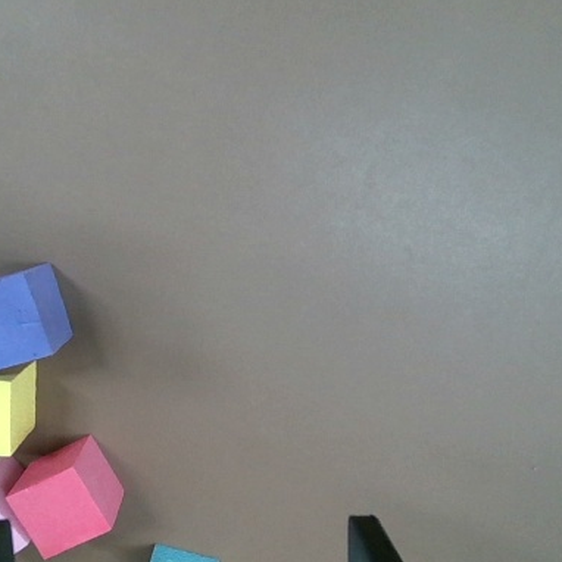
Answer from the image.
> Is 'go left' good advice for getting the gripper to the pink block @ x=66, y=498, judging by the camera view?
yes
> With a dark bar growing down from the image's top, would the purple block @ x=12, y=318 stay uncovered longer than the pink block @ x=66, y=498?
no
